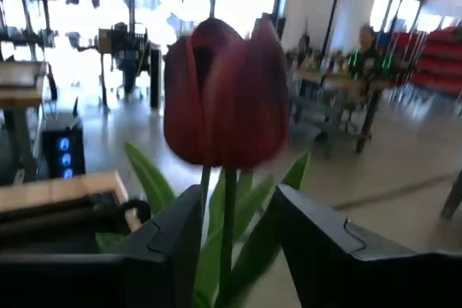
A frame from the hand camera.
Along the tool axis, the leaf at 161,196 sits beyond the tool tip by 0.03 metres.
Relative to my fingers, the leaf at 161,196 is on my left.
